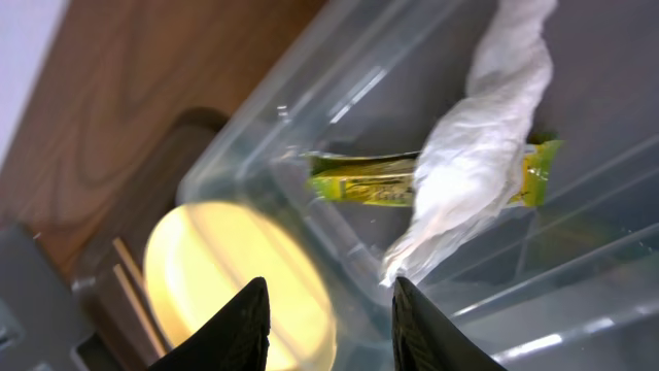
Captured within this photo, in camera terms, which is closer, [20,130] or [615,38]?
[615,38]

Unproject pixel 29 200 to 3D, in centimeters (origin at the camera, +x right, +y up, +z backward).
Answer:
(-35.5, -2.0, -39.5)

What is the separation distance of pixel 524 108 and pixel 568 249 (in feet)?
0.319

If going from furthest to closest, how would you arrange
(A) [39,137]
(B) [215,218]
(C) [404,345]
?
(A) [39,137], (B) [215,218], (C) [404,345]

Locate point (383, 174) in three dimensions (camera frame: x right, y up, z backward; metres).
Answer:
(0.032, 0.005, -0.190)

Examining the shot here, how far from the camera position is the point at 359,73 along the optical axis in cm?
21.3

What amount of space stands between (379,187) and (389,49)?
84 mm

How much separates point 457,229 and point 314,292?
13.1 centimetres

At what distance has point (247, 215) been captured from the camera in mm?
251

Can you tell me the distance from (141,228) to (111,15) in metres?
0.191

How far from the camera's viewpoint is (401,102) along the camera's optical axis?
8.16 inches

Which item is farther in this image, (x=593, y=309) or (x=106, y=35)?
(x=106, y=35)

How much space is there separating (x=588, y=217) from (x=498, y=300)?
7.2 cm

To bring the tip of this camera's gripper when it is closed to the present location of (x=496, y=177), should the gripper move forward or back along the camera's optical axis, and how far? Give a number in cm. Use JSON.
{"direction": "forward", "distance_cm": 6.3}

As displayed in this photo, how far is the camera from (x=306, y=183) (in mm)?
242

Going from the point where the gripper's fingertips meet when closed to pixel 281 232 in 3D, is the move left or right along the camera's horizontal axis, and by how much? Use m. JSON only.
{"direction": "left", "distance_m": 0.032}

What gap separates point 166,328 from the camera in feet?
1.044

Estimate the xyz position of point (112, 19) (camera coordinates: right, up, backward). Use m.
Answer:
(-0.180, 0.139, -0.279)

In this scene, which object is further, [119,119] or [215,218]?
[119,119]

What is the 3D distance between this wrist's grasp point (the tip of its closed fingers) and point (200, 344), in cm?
4.0

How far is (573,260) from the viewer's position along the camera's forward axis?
193mm

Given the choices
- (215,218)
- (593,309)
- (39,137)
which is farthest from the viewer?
(39,137)

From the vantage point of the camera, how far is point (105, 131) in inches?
12.47

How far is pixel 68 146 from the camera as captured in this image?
34.3cm

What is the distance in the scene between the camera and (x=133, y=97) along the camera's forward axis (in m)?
0.292

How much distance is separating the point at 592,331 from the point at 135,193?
0.370m

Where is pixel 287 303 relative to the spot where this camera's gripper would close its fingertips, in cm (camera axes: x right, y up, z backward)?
(-3.2, -6.4, -18.2)
